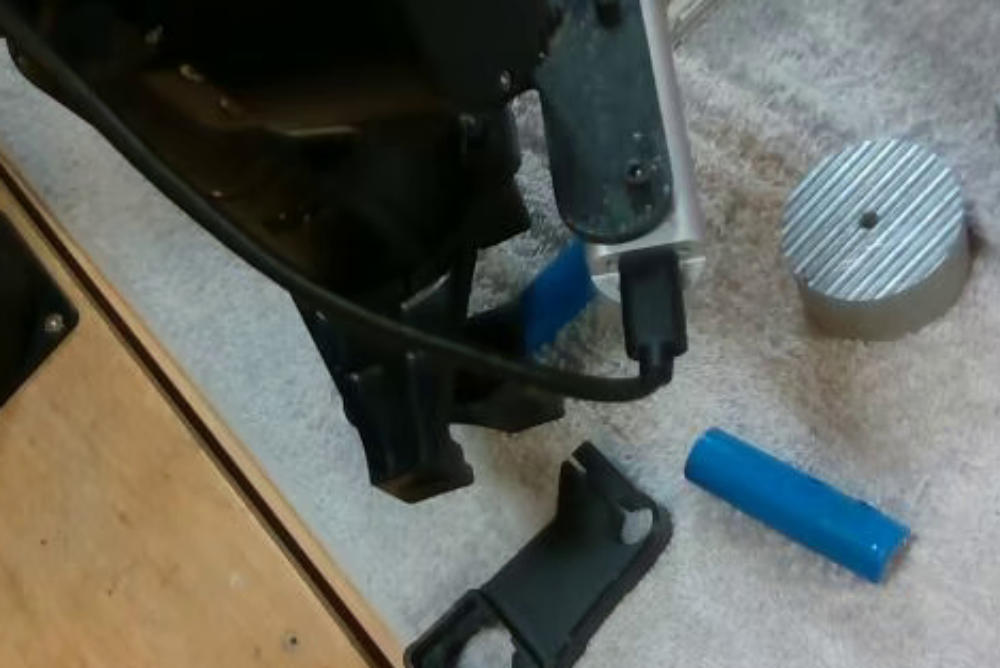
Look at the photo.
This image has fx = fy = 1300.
### open gripper how much for the blue cylinder at column 828, row 521, in metres? Tell me briefly.
The blue cylinder at column 828, row 521: about 0.018 m.

### Let me know the length of the blue cylinder at column 828, row 521. Use metres. Tell me briefly.
About 0.064 m, I think.

### Please tell me the depth of the ribbed disc at column 875, row 229 as seen from the camera. Use metres. Answer in a sentence.
It's about 0.366 m away.

### How distant is the ribbed disc at column 875, row 229 from the blue cylinder at column 828, row 521, in metres? Answer in a sentence.
They're about 0.083 m apart.

### How far does the camera sit from the blue cylinder at column 828, row 521, in metres? Tell me briefly.
0.363 m, roughly.

